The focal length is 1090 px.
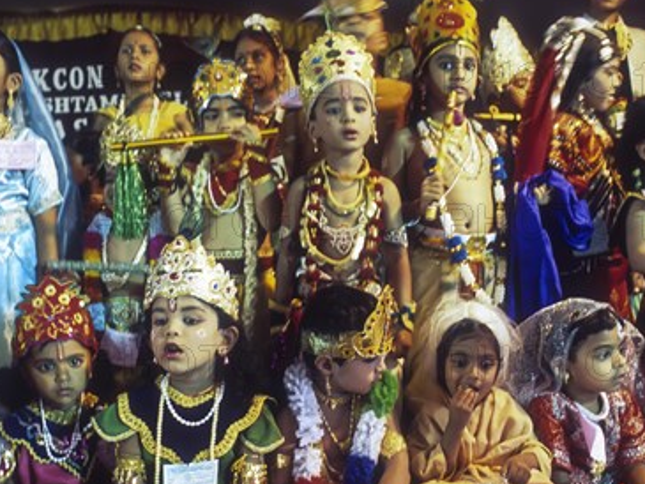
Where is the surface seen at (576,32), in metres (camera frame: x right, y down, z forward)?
(0.80, -0.66, 3.49)

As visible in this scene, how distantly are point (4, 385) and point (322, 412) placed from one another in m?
0.96

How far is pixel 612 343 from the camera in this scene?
3.25m

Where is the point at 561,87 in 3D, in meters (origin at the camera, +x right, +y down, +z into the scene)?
(0.74, -0.48, 3.45)

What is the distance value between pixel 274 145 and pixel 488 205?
673 millimetres

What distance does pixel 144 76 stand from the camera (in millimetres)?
3386

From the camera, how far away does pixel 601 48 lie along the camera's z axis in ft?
11.4

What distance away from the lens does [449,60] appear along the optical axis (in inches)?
130

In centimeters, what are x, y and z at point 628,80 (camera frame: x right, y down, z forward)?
(96, -51, 351)

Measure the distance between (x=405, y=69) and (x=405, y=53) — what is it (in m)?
0.05

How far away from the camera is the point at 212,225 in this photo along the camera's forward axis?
324cm

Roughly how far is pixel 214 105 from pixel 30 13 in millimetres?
700

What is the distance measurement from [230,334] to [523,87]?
1228 millimetres

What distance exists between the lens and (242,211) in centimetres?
325

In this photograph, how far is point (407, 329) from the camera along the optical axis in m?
3.23

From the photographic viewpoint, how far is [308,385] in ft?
10.2

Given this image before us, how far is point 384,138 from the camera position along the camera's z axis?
3.38 m

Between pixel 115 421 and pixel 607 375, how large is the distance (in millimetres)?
1442
